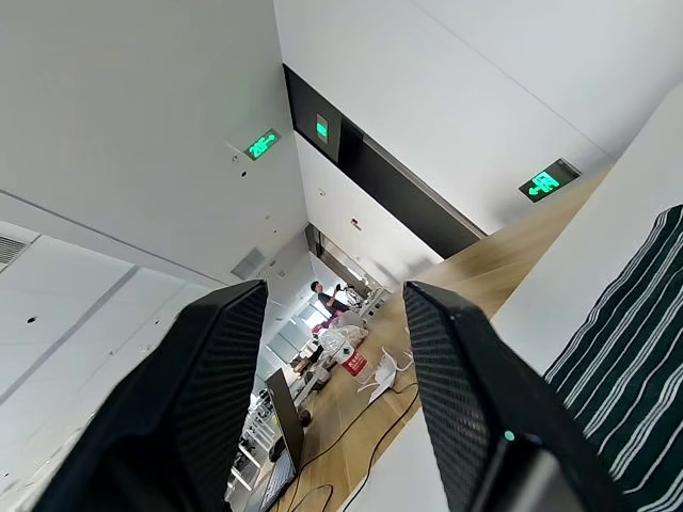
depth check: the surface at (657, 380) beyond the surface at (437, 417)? yep
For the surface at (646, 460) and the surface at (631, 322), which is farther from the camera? the surface at (631, 322)
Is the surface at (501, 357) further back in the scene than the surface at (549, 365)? nope
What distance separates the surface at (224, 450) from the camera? 7.2 cm
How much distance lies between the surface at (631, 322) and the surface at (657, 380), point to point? 8.0 cm
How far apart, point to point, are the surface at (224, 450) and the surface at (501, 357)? 6.2 cm
